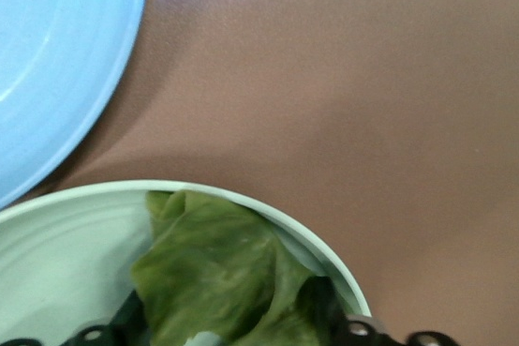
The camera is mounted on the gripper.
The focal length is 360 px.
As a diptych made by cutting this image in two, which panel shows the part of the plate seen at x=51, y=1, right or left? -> left
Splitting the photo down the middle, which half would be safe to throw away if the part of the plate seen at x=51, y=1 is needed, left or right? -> right
